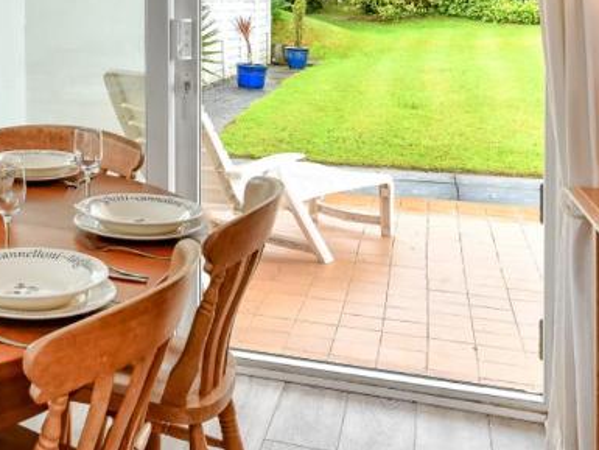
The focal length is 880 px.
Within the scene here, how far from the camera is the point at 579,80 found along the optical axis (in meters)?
2.56

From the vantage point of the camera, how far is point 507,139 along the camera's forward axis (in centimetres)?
650

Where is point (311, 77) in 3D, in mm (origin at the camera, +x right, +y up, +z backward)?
(79, 1065, -6354)

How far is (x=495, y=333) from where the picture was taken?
388 centimetres

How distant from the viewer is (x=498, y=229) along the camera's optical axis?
536cm

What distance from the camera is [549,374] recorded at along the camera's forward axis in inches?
112

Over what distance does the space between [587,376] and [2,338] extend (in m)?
1.84

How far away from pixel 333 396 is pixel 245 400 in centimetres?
30

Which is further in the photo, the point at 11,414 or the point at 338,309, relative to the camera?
the point at 338,309

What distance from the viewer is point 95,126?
128 inches

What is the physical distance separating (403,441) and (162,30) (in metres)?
1.52

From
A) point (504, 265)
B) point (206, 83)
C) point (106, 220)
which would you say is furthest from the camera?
point (504, 265)

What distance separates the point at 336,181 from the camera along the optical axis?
4677mm

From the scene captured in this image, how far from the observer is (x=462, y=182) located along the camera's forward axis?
639 centimetres

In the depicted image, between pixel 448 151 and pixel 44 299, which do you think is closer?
pixel 44 299

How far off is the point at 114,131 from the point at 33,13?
57cm

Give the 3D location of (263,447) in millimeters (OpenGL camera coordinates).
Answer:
(-121, -643, -2717)

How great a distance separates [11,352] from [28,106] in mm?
2211

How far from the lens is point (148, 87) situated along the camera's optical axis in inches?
121

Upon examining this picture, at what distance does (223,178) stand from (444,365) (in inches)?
52.2

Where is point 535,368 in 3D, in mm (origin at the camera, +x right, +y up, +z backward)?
(838, -506, -3577)

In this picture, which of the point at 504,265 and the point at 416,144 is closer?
the point at 504,265

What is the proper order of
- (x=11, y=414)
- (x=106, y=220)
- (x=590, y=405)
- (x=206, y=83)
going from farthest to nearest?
(x=206, y=83), (x=590, y=405), (x=106, y=220), (x=11, y=414)
